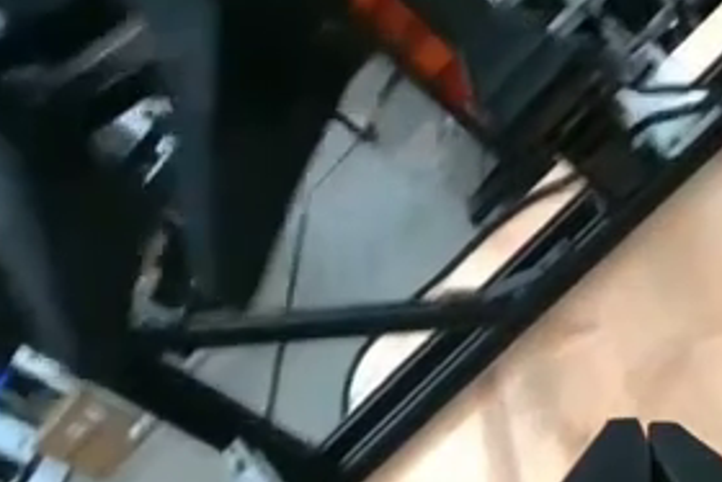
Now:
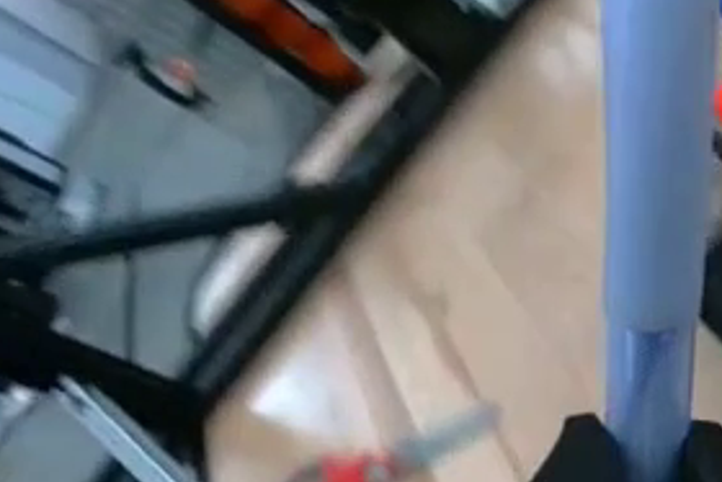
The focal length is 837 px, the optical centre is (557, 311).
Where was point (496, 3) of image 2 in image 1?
[673, 148]
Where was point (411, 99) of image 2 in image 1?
[577, 225]
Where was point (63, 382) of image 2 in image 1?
[233, 445]
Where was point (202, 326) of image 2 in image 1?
[353, 403]
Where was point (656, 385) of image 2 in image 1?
moved
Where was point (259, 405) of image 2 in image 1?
out of view
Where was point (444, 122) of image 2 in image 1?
[608, 252]
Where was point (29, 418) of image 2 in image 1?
hidden
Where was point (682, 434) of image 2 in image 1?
on the gripper
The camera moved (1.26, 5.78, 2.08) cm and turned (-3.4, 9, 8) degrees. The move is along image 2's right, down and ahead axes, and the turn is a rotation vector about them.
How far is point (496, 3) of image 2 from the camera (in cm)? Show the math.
In image 1: (673, 148)
Lens distortion: small
Without the rotation = (673, 148) rotated by (3.4, -9, -8) degrees = (514, 92)
Disparity in y = 92 - 3 = 89 px
Pixels from centre = 92 - 311 = -219 px
Depth = (focal length * move down - pixels from centre * move ahead) / disparity = (837 * 5.78 - (-219) * 2.08) / 89 = (4837.86 - (-455.52)) / 89 = 5293.38 / 89 = 59.5 cm
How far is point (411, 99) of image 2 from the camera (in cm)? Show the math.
In image 1: (577, 225)
Lens distortion: small
Without the rotation = (577, 225) rotated by (3.4, -9, -8) degrees = (429, 181)
Disparity in y = 181 - 99 = 82 px
Pixels from centre = 181 - 311 = -130 px
Depth = (focal length * move down - pixels from centre * move ahead) / disparity = (837 * 5.78 - (-130) * 2.08) / 82 = (4837.86 - (-270.4)) / 82 = 5108.26 / 82 = 62.3 cm
